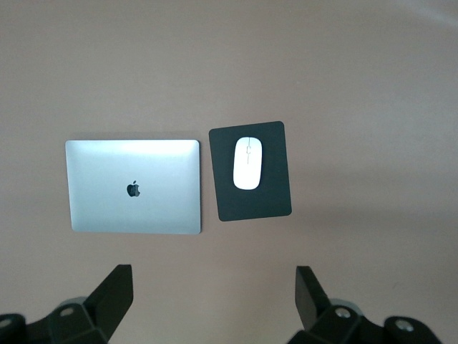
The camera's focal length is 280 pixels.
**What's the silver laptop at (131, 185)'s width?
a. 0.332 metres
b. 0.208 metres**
b. 0.208 metres

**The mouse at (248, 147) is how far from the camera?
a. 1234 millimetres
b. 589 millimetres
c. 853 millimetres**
b. 589 millimetres

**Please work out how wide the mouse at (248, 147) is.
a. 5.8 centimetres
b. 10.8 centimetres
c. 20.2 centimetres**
a. 5.8 centimetres

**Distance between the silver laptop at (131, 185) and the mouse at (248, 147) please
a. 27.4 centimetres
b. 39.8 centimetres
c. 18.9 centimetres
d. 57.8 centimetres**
a. 27.4 centimetres

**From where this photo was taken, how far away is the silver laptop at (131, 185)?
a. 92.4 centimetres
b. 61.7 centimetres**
b. 61.7 centimetres

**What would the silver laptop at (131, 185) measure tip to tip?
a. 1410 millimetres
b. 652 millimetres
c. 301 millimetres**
c. 301 millimetres

